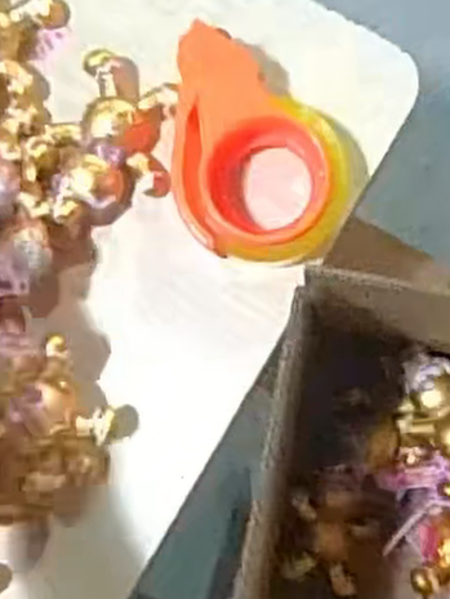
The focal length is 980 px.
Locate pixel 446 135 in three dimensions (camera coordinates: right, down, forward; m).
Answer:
(0.306, -0.226, 1.348)

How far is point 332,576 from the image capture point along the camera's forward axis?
2.674 ft

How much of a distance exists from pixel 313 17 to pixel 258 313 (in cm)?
19.9

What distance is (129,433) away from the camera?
64.0 cm

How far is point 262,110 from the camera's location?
0.60 metres

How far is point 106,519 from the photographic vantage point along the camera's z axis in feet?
2.10

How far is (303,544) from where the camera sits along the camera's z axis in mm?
797

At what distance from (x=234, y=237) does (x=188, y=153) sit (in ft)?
0.19

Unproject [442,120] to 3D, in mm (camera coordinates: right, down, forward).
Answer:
(300, -247, 1345)

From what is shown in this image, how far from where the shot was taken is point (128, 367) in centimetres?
64.9

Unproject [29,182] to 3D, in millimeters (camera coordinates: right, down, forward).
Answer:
(-126, -76, 631)

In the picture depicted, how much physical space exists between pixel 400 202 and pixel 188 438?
78.9 cm

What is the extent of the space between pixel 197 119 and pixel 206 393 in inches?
7.10

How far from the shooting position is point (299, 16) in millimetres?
646

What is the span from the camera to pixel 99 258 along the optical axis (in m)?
0.65

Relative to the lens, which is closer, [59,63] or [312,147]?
[312,147]

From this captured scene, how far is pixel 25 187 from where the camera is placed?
62.9cm

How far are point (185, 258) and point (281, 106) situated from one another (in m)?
0.12

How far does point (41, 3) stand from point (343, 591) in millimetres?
513
